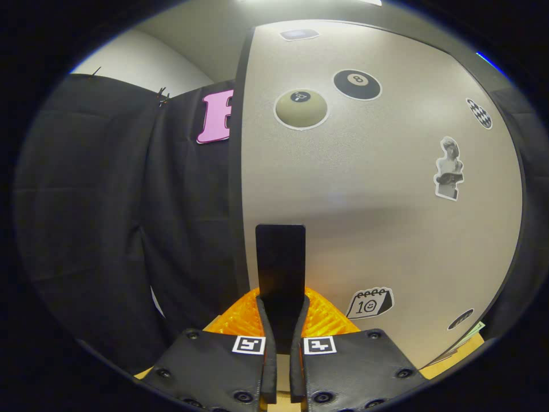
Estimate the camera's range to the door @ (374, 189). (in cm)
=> 13.0 centimetres, roughly.
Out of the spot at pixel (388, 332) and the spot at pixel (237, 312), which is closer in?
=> That's the spot at pixel (237, 312).
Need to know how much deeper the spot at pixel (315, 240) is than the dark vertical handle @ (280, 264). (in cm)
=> The spot at pixel (315, 240) is 3.3 centimetres farther back.
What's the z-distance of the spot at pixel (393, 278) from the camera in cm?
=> It's about 12.8 centimetres away.
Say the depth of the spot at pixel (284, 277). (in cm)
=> Maybe 10.7 centimetres.
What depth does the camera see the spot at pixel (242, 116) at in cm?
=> The camera is 14.8 centimetres from the spot at pixel (242, 116).
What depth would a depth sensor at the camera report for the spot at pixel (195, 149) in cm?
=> Approximately 53.7 centimetres.
